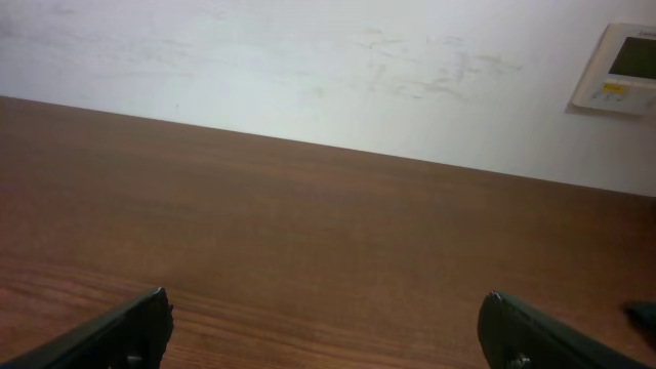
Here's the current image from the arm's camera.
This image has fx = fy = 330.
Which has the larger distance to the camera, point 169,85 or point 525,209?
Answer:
point 169,85
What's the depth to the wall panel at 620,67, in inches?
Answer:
19.8 inches
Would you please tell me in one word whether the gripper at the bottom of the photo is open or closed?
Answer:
Open
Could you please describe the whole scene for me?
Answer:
A wide brown surface with a wood-like look fills most of the view, with a scuffed white wall behind it. A pale device with a dark screen is at the upper right, and the dark tips of the gripper show along the bottom edge. There is also a blurry dark shape at the right edge.
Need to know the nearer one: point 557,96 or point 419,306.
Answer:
point 419,306
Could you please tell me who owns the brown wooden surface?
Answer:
I'm sorry, but the photo can't show who owns the brown surface.
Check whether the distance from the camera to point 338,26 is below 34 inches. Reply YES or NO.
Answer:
YES
